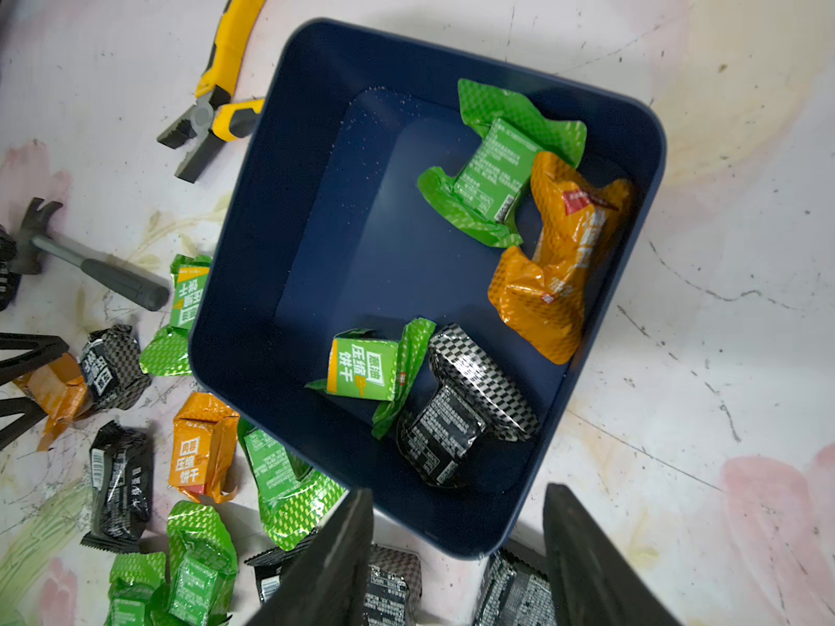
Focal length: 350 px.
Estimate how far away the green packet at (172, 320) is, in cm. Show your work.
True span ≈ 7.8 cm
Opposite edges: (163, 375), (184, 256)
Span in the image = √((184 - 163)² + (375 - 256)²) = 121 px
Distance = focal length × true span / span in the image = 350 × 7.8 / 121 = 22.6 cm
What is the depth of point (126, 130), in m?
0.29
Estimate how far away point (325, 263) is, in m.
0.23
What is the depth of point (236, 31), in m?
0.24
